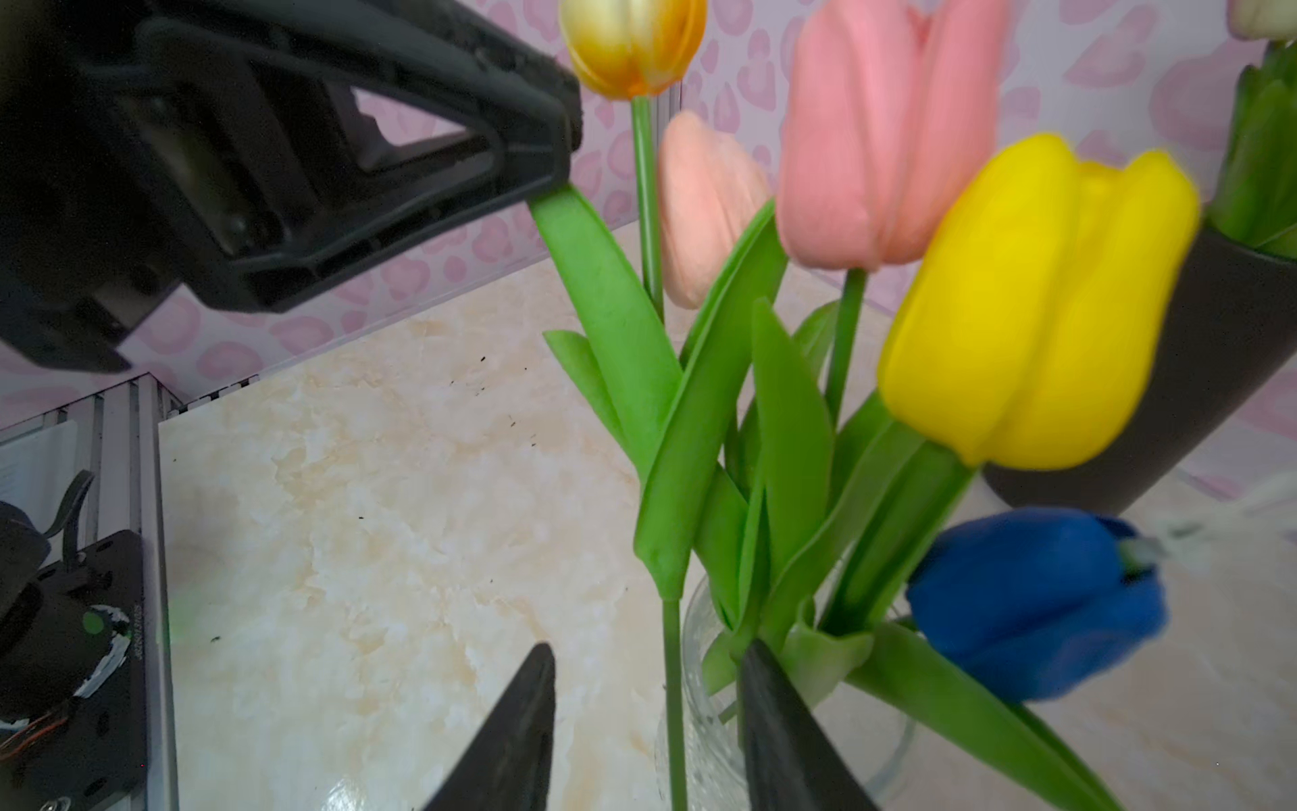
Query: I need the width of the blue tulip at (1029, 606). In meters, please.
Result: 0.036
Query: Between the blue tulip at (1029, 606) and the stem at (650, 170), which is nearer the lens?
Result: blue tulip
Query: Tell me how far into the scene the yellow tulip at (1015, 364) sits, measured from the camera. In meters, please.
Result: 0.062
